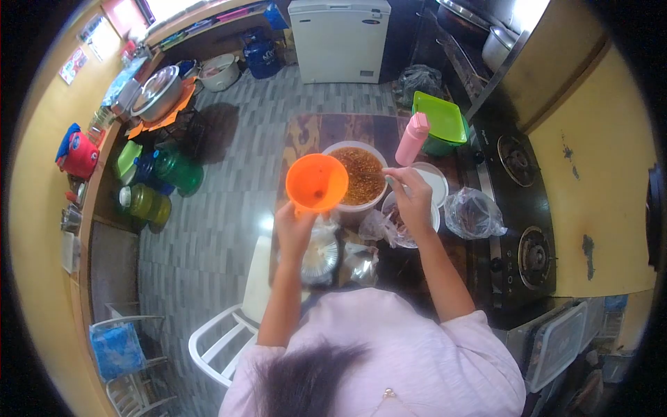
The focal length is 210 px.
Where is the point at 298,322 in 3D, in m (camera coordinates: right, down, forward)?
(-0.070, 0.193, 0.353)

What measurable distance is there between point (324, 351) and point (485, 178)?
29.67 inches

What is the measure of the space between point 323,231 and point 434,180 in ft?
1.360

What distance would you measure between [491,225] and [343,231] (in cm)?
45.7

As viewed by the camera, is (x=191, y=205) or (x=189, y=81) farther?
(x=191, y=205)

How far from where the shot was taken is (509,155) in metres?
0.618

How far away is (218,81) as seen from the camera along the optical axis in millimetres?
1549

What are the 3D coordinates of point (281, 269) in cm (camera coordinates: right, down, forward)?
(-8.9, 8.4, 32.9)

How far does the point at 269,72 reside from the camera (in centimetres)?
165.5

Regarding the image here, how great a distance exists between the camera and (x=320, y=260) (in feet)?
2.005

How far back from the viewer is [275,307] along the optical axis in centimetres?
32.7

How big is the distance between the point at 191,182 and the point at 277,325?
60.41 inches

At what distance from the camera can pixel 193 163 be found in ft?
4.515

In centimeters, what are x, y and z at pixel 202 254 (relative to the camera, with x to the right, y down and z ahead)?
(-95.4, 27.1, 129.6)

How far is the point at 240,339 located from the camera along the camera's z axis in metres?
0.696

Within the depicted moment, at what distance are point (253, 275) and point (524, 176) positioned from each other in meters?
1.256

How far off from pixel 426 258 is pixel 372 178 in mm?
217

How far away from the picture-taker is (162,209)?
134.7 centimetres

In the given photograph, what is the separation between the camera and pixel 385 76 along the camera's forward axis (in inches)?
61.07
